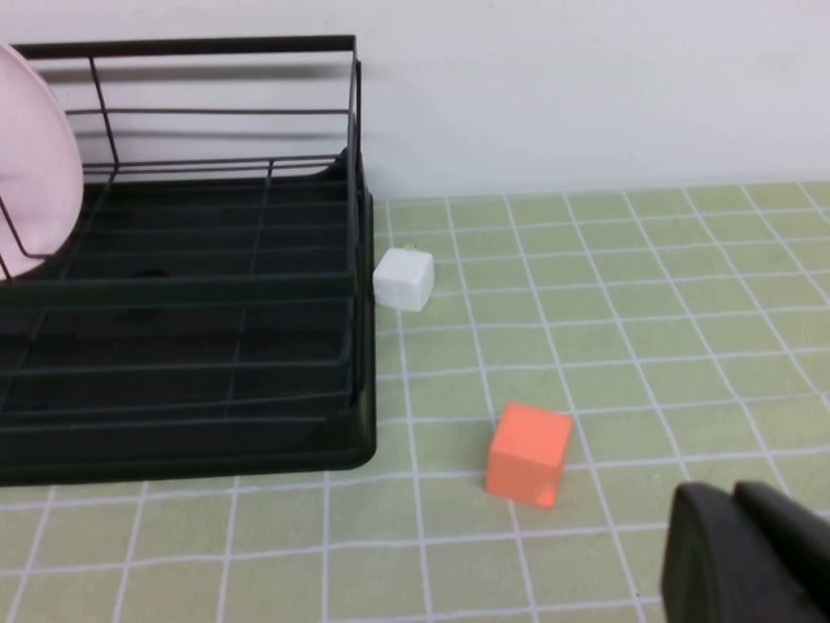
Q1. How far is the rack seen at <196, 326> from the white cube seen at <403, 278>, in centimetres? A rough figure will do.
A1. 13

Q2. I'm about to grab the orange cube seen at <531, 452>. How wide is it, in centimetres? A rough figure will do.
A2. 4

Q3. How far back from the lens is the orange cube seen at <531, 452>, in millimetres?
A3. 385

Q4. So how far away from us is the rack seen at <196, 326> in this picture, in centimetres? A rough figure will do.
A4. 48

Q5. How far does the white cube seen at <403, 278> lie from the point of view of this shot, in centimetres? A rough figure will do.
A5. 51

